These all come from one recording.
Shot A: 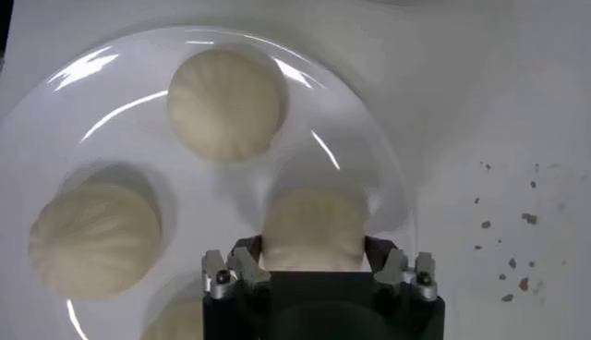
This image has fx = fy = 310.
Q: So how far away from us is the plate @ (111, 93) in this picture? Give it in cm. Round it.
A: In camera coordinates, the plate @ (111, 93) has a depth of 22 cm.
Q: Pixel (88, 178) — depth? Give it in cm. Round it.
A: The camera's distance to pixel (88, 178) comes out to 23 cm.
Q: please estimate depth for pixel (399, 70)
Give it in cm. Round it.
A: Pixel (399, 70) appears at a camera distance of 26 cm.
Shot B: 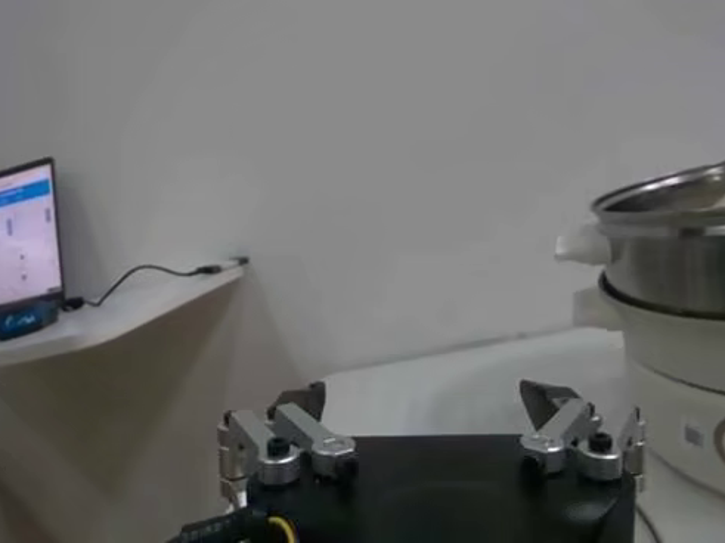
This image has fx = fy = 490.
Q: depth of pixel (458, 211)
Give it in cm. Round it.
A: From the lens, pixel (458, 211) is about 73 cm away.
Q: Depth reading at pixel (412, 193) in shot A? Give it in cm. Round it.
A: Pixel (412, 193) in shot A lies at roughly 25 cm from the camera.
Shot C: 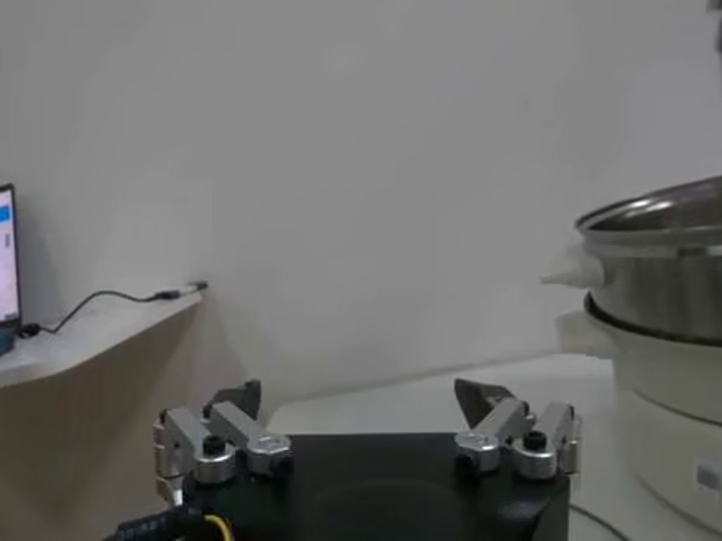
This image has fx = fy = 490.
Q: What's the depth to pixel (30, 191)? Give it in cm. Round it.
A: Pixel (30, 191) has a depth from the camera of 78 cm.
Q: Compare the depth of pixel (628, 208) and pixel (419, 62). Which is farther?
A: Measured from the camera, the farther of pixel (628, 208) and pixel (419, 62) is pixel (419, 62).
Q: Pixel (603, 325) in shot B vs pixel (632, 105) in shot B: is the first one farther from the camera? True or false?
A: false
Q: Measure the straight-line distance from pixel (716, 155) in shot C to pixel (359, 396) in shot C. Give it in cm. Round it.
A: The actual distance between pixel (716, 155) in shot C and pixel (359, 396) in shot C is close to 58 cm.
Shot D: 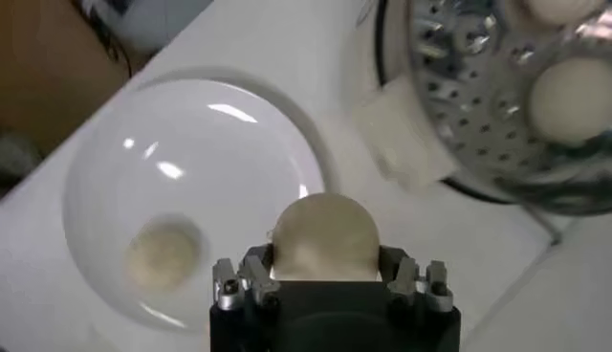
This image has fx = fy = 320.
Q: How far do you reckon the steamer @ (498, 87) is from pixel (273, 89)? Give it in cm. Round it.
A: Pixel (273, 89) lies at a distance from the steamer @ (498, 87) of about 26 cm.
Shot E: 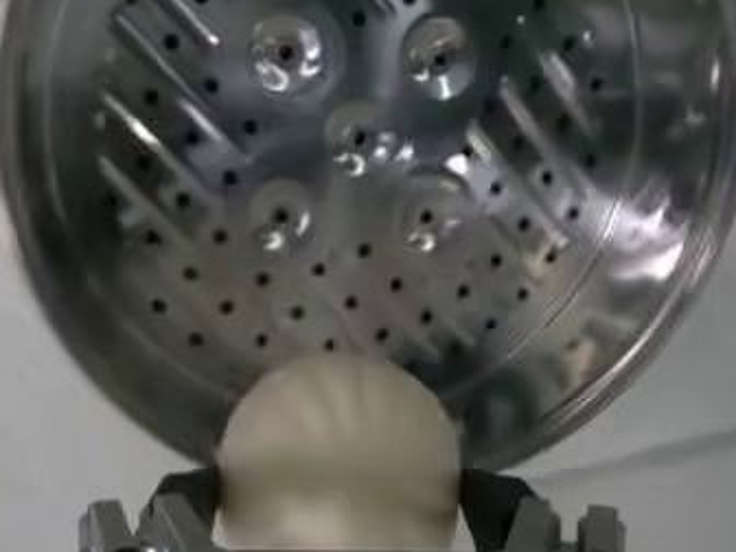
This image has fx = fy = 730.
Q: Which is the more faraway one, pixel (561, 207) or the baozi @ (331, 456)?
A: Between pixel (561, 207) and the baozi @ (331, 456), the more distant from the lens is pixel (561, 207).
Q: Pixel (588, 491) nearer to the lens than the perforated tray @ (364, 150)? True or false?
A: false
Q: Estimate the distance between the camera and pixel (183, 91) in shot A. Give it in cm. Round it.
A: The estimated depth of pixel (183, 91) in shot A from the camera is 21 cm.
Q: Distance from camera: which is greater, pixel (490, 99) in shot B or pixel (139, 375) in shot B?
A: Of the two, pixel (490, 99) in shot B and pixel (139, 375) in shot B, the farther is pixel (139, 375) in shot B.
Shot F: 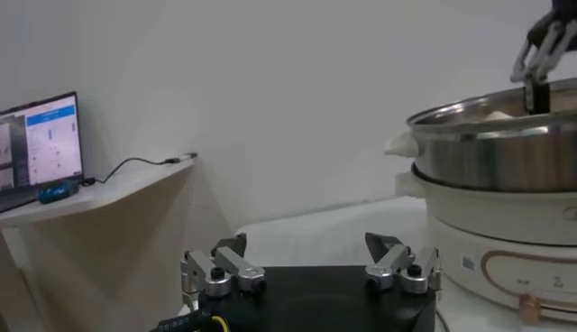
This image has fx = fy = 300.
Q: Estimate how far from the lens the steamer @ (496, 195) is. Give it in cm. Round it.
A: The camera's distance to the steamer @ (496, 195) comes out to 29 cm.
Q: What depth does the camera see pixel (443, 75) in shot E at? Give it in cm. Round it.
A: From where the picture was taken, pixel (443, 75) in shot E is about 35 cm away.
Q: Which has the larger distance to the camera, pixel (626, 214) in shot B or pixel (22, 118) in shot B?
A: Between pixel (626, 214) in shot B and pixel (22, 118) in shot B, the greater distance from the camera belongs to pixel (22, 118) in shot B.
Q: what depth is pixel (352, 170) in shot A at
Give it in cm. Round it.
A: Pixel (352, 170) in shot A lies at roughly 24 cm from the camera.
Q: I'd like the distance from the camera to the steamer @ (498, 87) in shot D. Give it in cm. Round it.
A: Measured from the camera, the steamer @ (498, 87) in shot D is 31 cm away.
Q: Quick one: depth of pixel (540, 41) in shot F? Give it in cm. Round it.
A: Pixel (540, 41) in shot F is at a depth of 30 cm.
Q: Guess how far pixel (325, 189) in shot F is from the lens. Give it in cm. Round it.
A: Along the camera's viewing axis, pixel (325, 189) in shot F is 77 cm out.
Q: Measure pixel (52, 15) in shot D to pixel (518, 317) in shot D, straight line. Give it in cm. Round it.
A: The vector from pixel (52, 15) in shot D to pixel (518, 317) in shot D has a length of 150 cm.
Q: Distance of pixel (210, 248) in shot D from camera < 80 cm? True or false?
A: true
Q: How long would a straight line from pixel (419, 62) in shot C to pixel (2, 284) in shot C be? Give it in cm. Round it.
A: Taking depth into account, pixel (419, 62) in shot C and pixel (2, 284) in shot C are 74 cm apart.
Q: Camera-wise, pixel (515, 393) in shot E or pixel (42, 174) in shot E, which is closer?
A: Of pixel (515, 393) in shot E and pixel (42, 174) in shot E, the one in front from the camera's view is pixel (42, 174) in shot E.
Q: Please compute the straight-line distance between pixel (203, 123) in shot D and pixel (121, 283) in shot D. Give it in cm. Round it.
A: The real-world distance between pixel (203, 123) in shot D and pixel (121, 283) in shot D is approximately 23 cm.
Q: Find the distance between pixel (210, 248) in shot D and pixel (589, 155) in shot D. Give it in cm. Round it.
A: Pixel (210, 248) in shot D and pixel (589, 155) in shot D are 44 cm apart.
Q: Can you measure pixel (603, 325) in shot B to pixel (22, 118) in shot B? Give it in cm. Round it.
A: The distance separating pixel (603, 325) in shot B and pixel (22, 118) in shot B is roughly 95 cm.
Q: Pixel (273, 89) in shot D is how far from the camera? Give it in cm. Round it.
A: Seen from the camera, pixel (273, 89) in shot D lies at a depth of 42 cm.
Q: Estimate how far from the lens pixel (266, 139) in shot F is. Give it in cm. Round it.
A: The z-distance from the camera to pixel (266, 139) in shot F is 76 cm.
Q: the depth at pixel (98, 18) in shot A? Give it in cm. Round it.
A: Pixel (98, 18) in shot A sits 25 cm from the camera.
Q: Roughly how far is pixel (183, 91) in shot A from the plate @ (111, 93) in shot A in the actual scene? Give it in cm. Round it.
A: The distance from pixel (183, 91) in shot A to the plate @ (111, 93) in shot A is 6 cm.
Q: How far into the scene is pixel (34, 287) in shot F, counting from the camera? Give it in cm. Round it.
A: Pixel (34, 287) in shot F appears at a camera distance of 101 cm.
